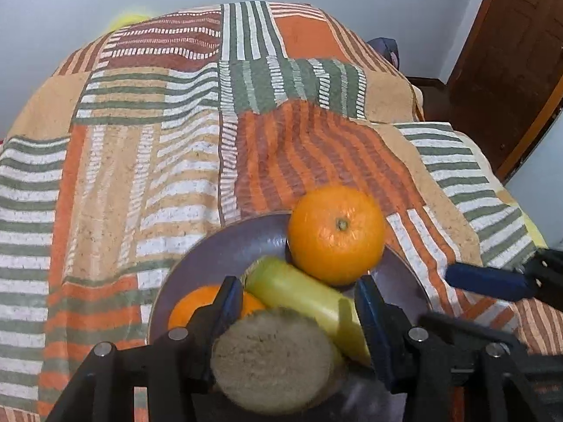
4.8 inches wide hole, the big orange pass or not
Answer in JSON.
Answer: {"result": true}
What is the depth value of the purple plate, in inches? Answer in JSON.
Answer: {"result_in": 7.4}
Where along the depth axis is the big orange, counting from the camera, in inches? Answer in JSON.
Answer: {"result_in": 6.2}
